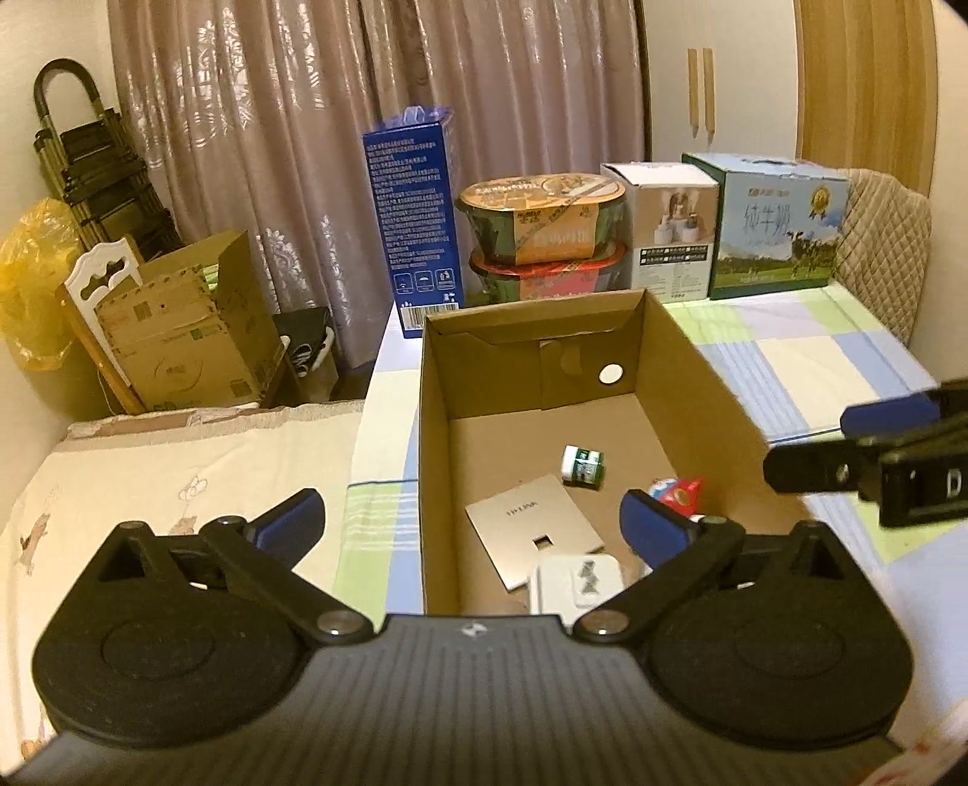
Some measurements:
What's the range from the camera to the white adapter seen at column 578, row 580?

Around 0.257 m.

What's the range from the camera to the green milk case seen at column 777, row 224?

Around 0.526 m.

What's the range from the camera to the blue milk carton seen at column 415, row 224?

Around 0.502 m.

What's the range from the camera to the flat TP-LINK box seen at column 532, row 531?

Around 0.349 m.

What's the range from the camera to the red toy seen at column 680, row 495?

Around 0.290 m.

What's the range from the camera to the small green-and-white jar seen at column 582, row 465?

Around 0.374 m.

